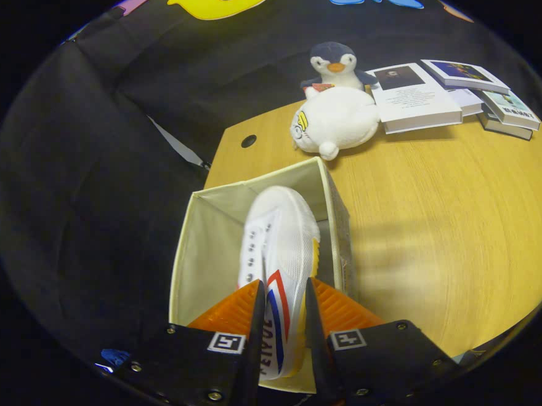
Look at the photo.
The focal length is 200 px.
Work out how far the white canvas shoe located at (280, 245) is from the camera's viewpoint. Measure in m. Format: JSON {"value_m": 0.151}
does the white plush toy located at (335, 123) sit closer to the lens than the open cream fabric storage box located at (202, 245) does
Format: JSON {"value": false}
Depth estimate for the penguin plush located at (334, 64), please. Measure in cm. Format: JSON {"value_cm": 30.6}
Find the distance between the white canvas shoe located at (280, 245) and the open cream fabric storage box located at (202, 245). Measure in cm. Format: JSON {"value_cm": 16.7}
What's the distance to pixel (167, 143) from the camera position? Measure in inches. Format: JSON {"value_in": 31.6}
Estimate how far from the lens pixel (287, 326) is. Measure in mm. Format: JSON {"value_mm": 112}
